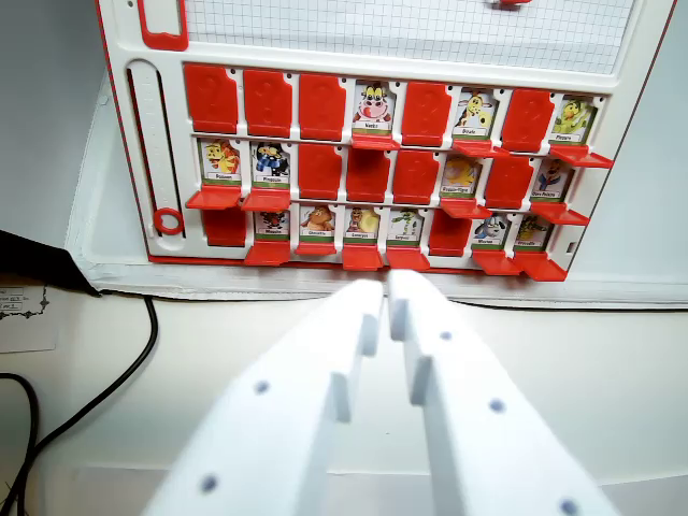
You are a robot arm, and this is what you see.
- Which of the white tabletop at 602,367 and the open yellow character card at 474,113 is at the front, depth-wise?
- the open yellow character card
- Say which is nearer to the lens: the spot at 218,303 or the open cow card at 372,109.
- the open cow card at 372,109
